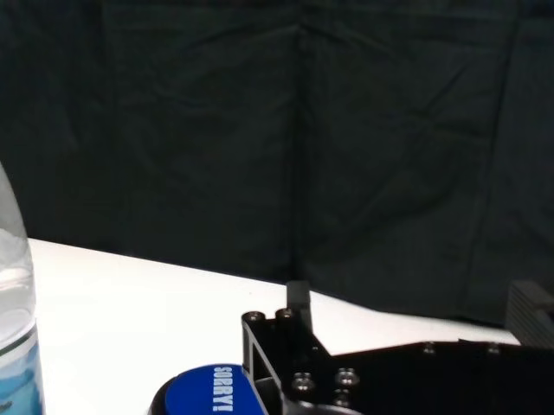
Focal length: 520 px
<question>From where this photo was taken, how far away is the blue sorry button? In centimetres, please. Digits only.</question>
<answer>29.3</answer>
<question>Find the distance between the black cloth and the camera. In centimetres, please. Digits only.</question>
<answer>45.4</answer>
